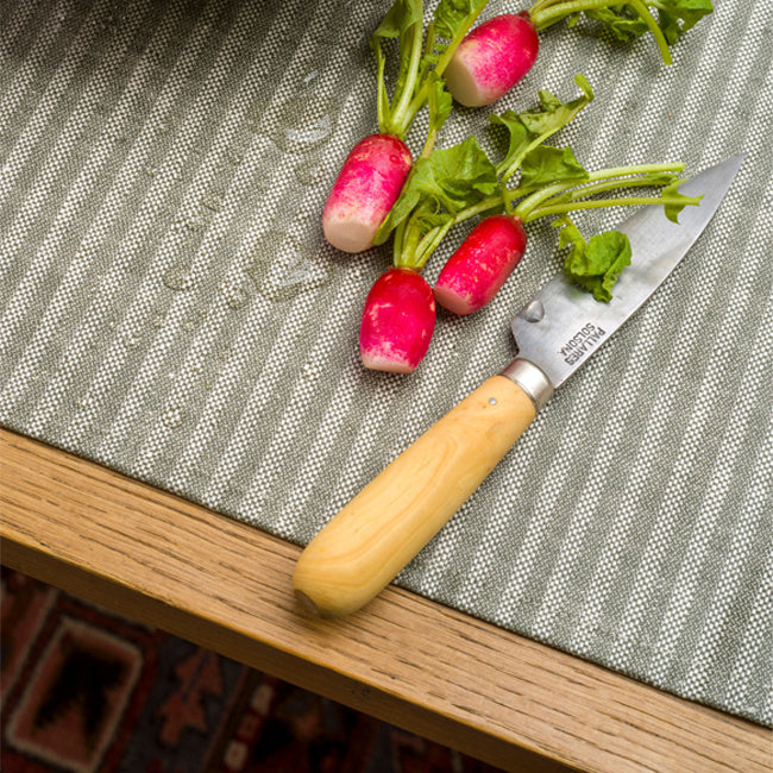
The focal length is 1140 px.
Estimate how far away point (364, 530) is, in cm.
32.4
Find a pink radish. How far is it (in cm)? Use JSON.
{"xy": [365, 192], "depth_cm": 35.4}
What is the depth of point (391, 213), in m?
0.352
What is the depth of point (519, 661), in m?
0.347
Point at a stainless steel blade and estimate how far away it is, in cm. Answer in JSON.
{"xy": [651, 263], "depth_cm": 37.2}
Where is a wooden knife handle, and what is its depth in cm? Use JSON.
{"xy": [409, 501], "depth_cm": 32.9}
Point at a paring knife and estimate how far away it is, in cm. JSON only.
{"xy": [492, 413], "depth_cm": 34.0}
